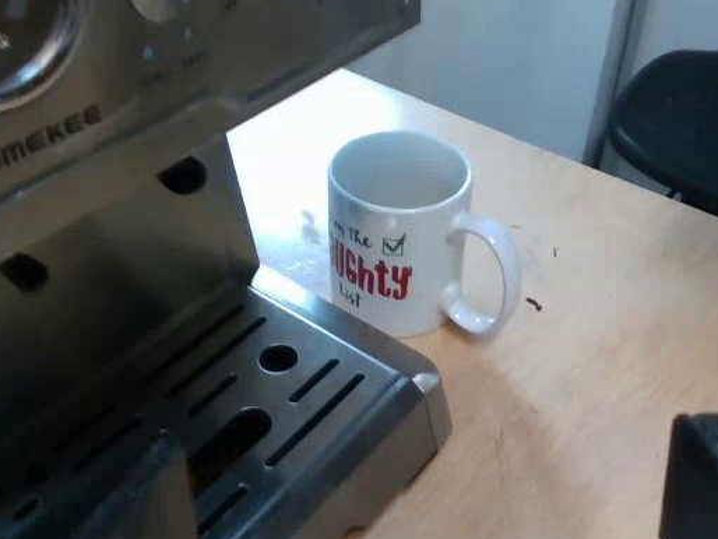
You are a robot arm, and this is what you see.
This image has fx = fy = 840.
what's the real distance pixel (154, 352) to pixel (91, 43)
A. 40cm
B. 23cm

B

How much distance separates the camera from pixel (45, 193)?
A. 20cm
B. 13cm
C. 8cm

A

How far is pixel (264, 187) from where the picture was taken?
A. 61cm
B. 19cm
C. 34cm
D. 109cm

A

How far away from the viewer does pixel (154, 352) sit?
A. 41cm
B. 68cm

A

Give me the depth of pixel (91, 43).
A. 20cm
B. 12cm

A

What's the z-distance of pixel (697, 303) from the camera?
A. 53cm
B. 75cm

A

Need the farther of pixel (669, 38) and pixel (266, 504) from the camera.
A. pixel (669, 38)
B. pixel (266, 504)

A

